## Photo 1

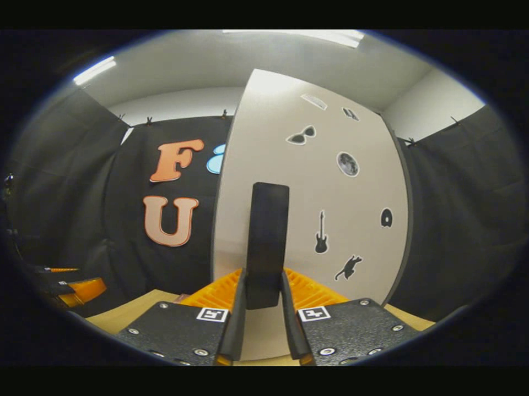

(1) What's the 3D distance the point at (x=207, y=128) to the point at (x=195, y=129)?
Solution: 7.3 cm.
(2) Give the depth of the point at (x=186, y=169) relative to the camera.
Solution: 83.4 cm.
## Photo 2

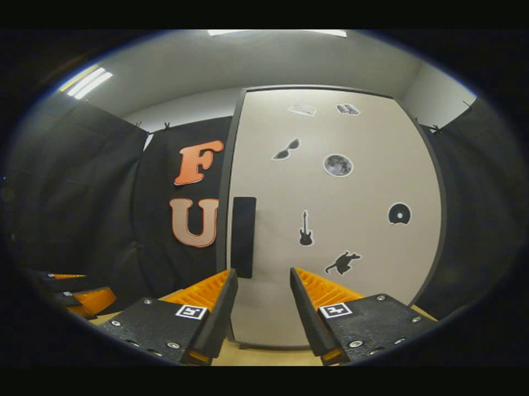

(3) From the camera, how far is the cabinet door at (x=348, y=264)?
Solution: 20.4 cm.
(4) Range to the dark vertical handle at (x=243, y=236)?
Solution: 24.5 cm.
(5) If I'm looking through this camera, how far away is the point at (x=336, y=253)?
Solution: 21.3 cm.
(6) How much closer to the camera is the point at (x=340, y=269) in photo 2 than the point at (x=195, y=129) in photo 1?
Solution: 66.9 cm.
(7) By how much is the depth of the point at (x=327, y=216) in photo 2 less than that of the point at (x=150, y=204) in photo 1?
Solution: 55.1 cm.
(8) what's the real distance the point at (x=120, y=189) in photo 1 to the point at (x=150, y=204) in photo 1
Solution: 28.8 cm.
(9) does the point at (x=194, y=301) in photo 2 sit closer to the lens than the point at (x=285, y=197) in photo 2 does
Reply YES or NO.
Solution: YES.
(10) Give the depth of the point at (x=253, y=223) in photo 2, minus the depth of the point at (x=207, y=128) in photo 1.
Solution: -63.5 cm.
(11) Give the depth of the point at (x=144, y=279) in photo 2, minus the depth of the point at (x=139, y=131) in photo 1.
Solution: -13.4 cm.
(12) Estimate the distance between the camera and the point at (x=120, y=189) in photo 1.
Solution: 73.5 cm.
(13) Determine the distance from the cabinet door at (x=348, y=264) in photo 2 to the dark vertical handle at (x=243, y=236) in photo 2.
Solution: 16.9 cm.
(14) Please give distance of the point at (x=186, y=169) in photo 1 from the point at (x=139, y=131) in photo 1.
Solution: 60.1 cm.
